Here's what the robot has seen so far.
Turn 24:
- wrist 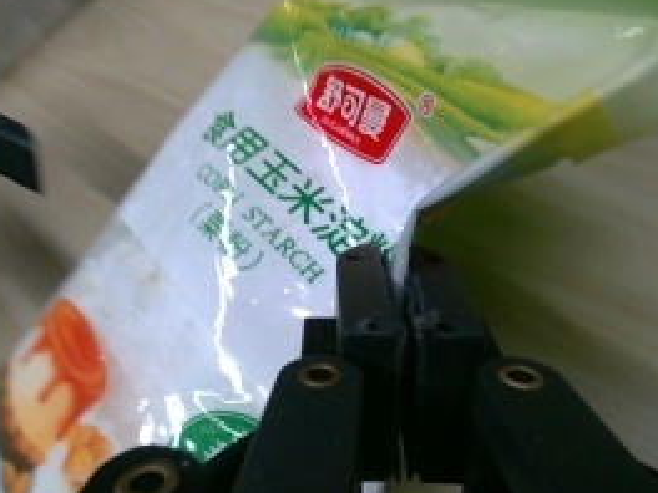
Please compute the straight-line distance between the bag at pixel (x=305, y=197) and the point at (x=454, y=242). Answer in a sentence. My estimate is 6.3 centimetres.
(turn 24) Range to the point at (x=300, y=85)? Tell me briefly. 14.7 centimetres from the camera.
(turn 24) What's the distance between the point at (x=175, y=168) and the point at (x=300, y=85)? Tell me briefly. Straight line: 4.4 centimetres.
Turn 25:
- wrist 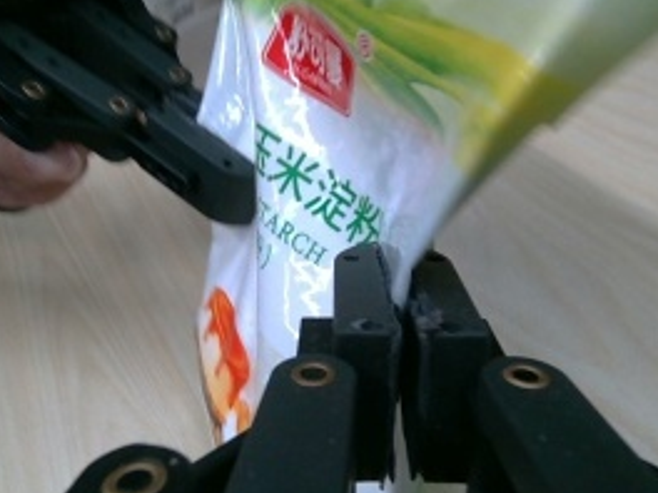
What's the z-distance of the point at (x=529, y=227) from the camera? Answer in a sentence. The depth is 24.3 centimetres.
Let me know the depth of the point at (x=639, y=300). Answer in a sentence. It's roughly 21.0 centimetres from the lens.
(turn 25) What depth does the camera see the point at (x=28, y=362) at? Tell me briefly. 26.0 centimetres from the camera.
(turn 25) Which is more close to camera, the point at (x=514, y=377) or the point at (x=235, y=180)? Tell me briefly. Closer: the point at (x=514, y=377)
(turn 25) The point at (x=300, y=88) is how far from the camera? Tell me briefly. Somewhere near 13.7 centimetres.
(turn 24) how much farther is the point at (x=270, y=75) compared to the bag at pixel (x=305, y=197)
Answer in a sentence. The gap is 2.9 centimetres.
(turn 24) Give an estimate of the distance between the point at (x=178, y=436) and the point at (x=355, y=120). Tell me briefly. Roughly 8.1 centimetres.
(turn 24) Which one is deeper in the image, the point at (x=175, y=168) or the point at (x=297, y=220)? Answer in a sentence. That would be the point at (x=175, y=168).
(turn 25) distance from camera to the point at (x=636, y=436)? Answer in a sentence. The camera is 18.0 centimetres from the point at (x=636, y=436).
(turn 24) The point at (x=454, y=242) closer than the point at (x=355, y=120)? Nope.
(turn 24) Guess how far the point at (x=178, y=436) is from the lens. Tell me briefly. About 11.6 centimetres.
